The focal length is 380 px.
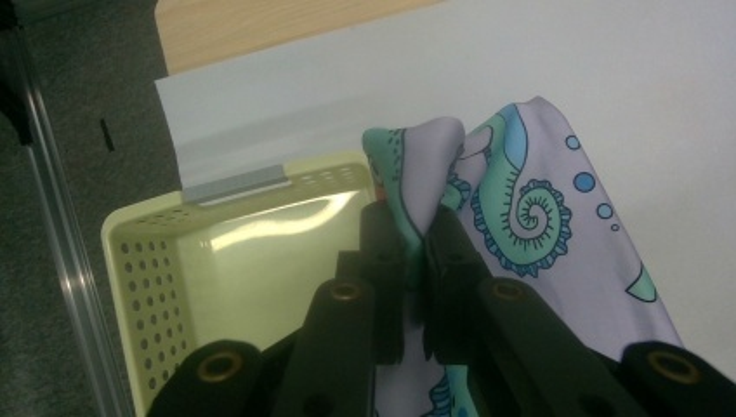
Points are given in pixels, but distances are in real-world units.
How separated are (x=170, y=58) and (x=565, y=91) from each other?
39.5 centimetres

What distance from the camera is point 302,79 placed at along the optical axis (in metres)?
0.363

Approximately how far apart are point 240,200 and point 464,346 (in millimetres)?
267

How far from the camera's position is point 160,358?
0.297 m

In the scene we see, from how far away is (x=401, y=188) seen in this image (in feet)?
0.356

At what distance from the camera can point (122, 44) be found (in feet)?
3.418

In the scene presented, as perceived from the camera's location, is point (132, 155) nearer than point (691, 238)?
No

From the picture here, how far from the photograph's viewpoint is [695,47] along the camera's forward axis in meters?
0.353

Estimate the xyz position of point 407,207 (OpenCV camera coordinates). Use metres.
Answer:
(0.011, 0.000, 0.103)

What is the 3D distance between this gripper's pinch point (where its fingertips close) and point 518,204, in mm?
53

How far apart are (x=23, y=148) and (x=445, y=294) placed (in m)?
1.358

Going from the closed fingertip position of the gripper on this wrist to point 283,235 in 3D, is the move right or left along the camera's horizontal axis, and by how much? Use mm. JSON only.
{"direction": "left", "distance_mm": 89}

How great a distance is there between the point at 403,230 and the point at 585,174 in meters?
0.089

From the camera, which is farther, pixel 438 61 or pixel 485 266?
pixel 438 61

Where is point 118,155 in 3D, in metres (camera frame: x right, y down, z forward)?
(-0.684, -0.145, 1.025)

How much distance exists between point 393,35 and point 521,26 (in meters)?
0.123

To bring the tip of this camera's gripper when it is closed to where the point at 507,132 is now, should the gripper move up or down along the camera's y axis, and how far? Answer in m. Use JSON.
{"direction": "up", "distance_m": 0.038}

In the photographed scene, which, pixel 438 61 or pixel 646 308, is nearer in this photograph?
pixel 646 308

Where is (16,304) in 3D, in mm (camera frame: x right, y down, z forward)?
(-945, 259, 1006)

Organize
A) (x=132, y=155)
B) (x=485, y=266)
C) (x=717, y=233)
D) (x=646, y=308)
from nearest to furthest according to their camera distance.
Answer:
(x=485, y=266) → (x=646, y=308) → (x=717, y=233) → (x=132, y=155)

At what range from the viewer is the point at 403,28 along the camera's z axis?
1.188 ft

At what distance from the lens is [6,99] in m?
0.981

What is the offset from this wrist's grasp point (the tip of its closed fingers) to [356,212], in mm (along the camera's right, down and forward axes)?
(-20, -3, 240)

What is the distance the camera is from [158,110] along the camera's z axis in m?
1.030

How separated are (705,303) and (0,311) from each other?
1.467 meters

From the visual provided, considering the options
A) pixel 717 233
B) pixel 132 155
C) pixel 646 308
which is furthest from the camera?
pixel 132 155

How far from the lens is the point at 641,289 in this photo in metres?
0.127
